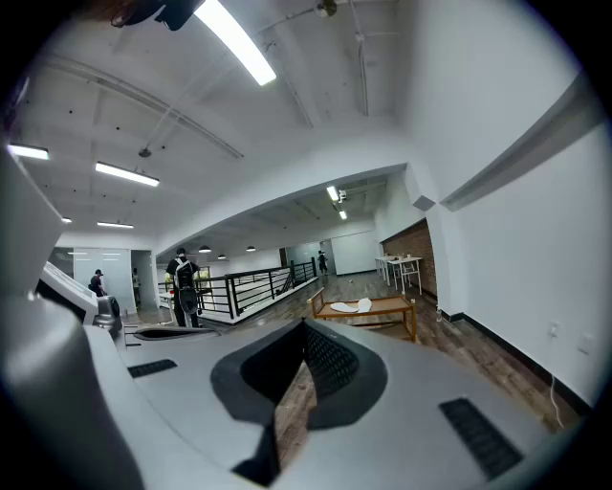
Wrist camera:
Which of these two is further from the camera: the slippers at (363,306), the spot at (282,259)?
The spot at (282,259) is more distant.
please estimate depth for the spot at (267,242)
5.81 m or so.
How far does the camera sit from the spot at (235,300)?
Estimated at 2.77 m.
how far is the spot at (375,252) from the slippers at (363,306) in real life
Just about 5.48 m.
Depth to the spot at (393,188), please.
2.98 m.
What's the distance from my viewpoint to the spot at (408,167)?
The camera is 1.54 m from the spot at (408,167).
